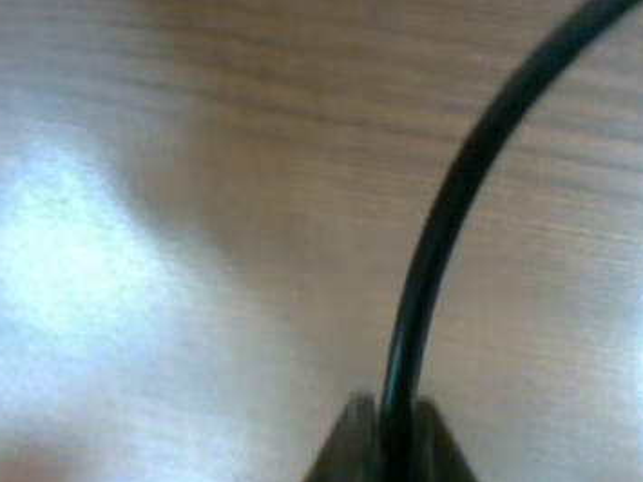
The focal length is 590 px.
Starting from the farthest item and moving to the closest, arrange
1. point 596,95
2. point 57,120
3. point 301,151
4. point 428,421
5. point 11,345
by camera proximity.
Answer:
point 11,345 > point 57,120 > point 301,151 > point 596,95 > point 428,421

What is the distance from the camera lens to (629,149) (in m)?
0.164

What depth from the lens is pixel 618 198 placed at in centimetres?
17.3

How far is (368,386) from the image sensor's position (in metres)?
0.254

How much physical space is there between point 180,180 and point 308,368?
0.316ft

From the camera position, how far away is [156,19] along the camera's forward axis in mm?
192

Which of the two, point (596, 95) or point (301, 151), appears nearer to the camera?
point (596, 95)

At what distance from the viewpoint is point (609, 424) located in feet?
0.735

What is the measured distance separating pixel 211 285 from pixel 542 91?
15.2cm

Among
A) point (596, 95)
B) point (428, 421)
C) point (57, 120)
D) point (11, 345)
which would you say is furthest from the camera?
point (11, 345)

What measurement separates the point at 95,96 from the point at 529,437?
8.45 inches

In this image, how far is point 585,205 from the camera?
0.585 feet

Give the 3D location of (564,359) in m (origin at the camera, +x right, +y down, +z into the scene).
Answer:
(0.091, 0.045, 0.214)

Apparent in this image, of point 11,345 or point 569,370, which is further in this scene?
point 11,345

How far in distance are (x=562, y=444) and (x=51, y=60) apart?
24.4 cm

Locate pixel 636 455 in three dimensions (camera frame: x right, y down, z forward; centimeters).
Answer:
(12.8, 8.8, 22.8)

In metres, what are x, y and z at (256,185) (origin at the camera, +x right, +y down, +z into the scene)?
(-0.022, -0.020, 0.215)

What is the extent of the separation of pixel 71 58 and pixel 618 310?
8.22 inches

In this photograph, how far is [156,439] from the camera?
322 millimetres

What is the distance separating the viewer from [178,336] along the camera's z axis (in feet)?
0.894

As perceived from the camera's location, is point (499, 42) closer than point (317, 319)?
Yes

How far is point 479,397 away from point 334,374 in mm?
62

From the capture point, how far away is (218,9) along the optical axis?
0.602 ft
